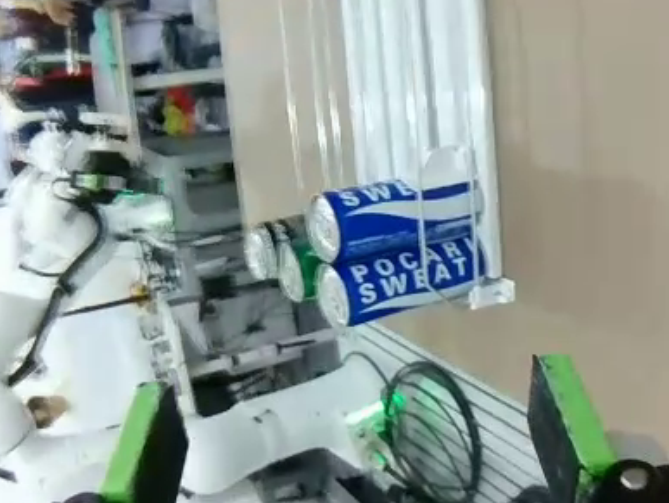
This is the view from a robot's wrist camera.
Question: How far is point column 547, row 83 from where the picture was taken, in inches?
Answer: Its depth is about 16.2 in.

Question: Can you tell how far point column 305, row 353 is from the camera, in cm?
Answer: 347.9 cm or so.

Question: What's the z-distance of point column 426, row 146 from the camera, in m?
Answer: 0.552 m or so.

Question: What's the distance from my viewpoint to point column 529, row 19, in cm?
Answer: That's 41.1 cm.

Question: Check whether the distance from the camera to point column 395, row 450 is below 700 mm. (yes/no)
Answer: no

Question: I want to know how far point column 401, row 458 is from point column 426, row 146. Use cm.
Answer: 65.2 cm or so.

